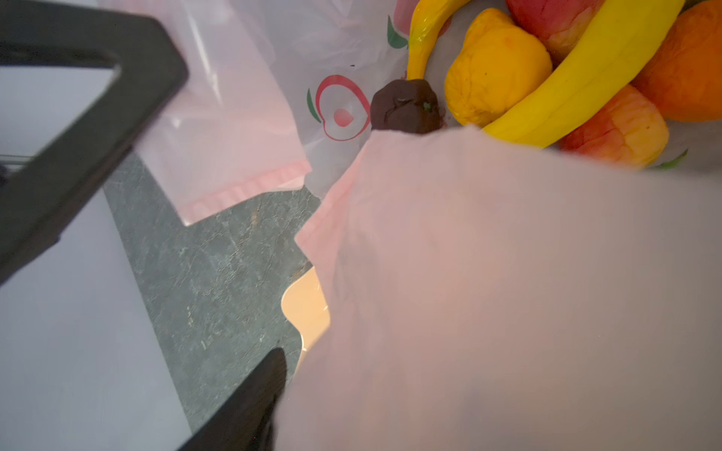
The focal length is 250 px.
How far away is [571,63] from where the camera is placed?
138mm

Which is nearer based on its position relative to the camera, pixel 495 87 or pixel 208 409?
pixel 495 87

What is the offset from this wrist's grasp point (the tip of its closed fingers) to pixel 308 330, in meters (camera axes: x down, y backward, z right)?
(0.053, -0.160, -0.054)

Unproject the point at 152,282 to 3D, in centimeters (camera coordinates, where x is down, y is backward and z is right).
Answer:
(11.8, -51.2, -42.4)

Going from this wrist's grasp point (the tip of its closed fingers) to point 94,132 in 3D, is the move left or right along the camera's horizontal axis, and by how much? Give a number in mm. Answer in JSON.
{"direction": "left", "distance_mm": 62}

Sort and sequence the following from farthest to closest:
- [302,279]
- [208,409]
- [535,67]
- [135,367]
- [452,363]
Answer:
[135,367]
[208,409]
[302,279]
[535,67]
[452,363]

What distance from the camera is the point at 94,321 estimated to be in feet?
1.647

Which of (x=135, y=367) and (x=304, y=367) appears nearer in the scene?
(x=304, y=367)

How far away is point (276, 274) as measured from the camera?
1.149 feet

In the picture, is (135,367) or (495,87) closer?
(495,87)

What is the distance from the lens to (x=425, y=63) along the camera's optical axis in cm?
20.6

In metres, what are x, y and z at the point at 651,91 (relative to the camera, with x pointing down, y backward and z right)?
(-0.066, -0.138, 0.159)

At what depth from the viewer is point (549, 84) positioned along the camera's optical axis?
0.478 feet

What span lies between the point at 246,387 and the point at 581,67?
20.3 cm

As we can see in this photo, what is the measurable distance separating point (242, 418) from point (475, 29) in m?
0.227

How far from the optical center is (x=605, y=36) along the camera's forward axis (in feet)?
0.419

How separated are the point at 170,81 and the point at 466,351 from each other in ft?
0.365

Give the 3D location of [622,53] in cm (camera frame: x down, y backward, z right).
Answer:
(-7.8, -12.7, 13.2)

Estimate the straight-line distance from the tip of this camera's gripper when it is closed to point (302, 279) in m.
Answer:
0.164

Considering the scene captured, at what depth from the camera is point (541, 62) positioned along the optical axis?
15.4 cm

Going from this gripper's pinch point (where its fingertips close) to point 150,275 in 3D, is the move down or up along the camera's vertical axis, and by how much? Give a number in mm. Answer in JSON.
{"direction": "down", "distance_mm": 54}

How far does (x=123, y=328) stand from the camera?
0.526 meters

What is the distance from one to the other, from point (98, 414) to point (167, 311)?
0.642 feet

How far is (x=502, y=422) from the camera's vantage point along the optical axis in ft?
0.201

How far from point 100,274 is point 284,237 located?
19.69 inches

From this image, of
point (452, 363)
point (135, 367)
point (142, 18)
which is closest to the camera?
point (142, 18)

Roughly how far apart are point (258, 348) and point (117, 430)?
36.5 cm
